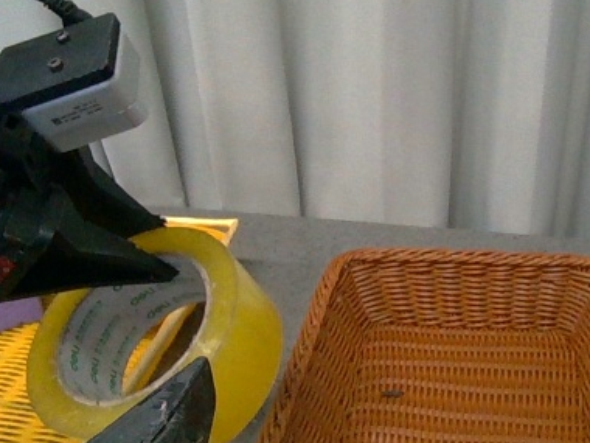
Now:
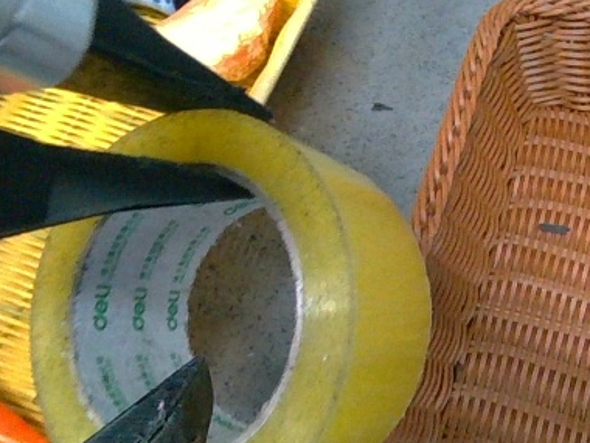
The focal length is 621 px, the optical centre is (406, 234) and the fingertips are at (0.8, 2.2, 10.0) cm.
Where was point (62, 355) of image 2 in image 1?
[52, 377]
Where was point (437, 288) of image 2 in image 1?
[305, 425]
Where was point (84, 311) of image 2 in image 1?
[66, 356]
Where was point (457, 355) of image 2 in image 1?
out of view
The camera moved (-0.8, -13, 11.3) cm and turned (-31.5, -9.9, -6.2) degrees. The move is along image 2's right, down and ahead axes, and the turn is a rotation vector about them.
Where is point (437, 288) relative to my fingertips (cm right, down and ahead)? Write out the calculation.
Same point in image 1: (305, 425)
Lens distortion: small
Corrected for the turn = (305, 425) rotated by (31.5, 9.9, 6.2) degrees = (415, 68)
Disparity in y = 68 - 288 = -220 px
Pixels from centre = 68 - 234 = -166 px
Depth = (focal length · move down - pixels from centre · move ahead) / disparity = (621 · (-13) - (-166) · 11.3) / (-220) = (-8073 - (-1875.8)) / (-220) = -6197.2 / (-220) = 28.2 cm
Right of the camera = (x - centre x) · depth / focal length = (437 - 406) · 28.2 / 621 = 1.4 cm
Down from the camera = (y - centre y) · depth / focal length = (288 - 234) · 28.2 / 621 = 2.5 cm
Offset = (right, down, depth) - fingertips = (1.4, 2.5, 28.2) - (0.8, 2.2, 10.0) = (0.6, 0.3, 18.2) cm
If I closed now, would that point be between the fingertips? no
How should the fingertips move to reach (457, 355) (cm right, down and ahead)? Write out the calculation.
Same point in image 1: out of view, so can't triangulate
Depth by eye ≈ 30.0 cm
Right of the camera = (x - centre x) · depth / focal length = (457 - 406) · 30.0 / 621 = 2.5 cm
Down from the camera = (y - centre y) · depth / focal length = (355 - 234) · 30.0 / 621 = 5.8 cm
Offset = (right, down, depth) - fingertips = (2.5, 5.8, 30.0) - (0.8, 2.2, 10.0) = (1.7, 3.6, 20.0) cm
If I closed now, would that point be between the fingertips? no
